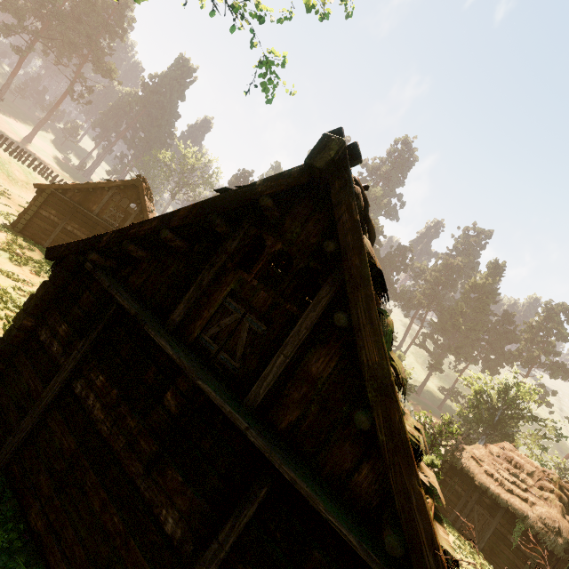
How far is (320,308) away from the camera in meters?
4.29

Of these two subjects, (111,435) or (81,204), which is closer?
(111,435)

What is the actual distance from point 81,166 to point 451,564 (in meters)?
91.7

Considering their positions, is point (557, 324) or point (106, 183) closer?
point (106, 183)

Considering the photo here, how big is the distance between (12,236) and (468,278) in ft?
253

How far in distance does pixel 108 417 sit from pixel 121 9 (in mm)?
83807

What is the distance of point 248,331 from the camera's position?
4.78 meters

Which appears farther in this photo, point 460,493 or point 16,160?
point 16,160

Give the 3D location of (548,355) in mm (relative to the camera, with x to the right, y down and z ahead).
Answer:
(47950, 12857, 51750)

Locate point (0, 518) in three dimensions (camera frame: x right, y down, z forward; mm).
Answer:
(-4485, 3699, 4492)

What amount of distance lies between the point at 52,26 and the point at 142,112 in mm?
24425

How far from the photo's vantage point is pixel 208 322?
5.07 m

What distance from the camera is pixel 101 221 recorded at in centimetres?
2077

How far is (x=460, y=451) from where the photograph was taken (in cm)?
1992

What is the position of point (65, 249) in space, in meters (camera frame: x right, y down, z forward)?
(-4.65, -0.75, 6.04)

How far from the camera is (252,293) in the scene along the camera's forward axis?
4.90 meters

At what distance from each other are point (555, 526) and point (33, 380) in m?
24.1

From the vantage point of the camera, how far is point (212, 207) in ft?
16.5

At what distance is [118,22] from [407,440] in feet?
283

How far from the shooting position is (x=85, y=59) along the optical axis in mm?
58625

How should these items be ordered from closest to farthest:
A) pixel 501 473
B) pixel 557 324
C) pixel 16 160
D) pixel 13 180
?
pixel 501 473, pixel 13 180, pixel 16 160, pixel 557 324

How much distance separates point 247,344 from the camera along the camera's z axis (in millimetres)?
4711

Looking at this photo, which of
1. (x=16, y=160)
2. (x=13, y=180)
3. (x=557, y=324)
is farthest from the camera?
(x=557, y=324)
